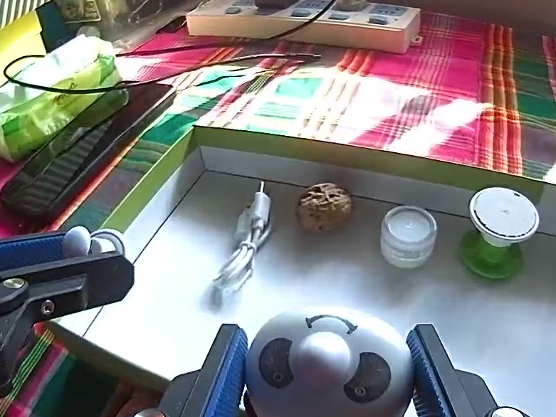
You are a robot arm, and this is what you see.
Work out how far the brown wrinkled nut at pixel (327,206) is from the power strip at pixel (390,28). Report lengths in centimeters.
24.2cm
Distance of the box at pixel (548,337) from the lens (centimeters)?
17.7cm
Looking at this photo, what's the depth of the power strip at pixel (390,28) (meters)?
0.372m
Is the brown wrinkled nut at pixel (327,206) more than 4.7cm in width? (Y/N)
N
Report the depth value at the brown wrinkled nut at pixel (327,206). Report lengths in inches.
8.4in
